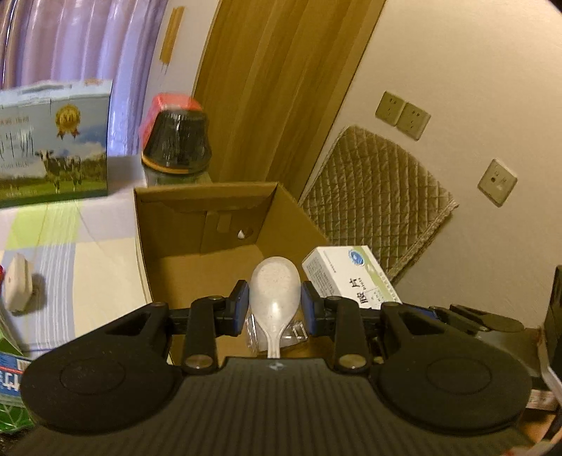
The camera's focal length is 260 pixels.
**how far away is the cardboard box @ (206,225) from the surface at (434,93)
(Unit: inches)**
About 26.4 in.

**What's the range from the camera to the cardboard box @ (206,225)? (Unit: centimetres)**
About 36.7 cm.

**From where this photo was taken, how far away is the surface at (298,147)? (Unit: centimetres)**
About 85.6 cm.

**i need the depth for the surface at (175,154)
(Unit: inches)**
About 15.7 in.

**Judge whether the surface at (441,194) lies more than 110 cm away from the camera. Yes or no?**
No.

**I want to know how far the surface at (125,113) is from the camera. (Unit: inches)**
About 43.5 in.

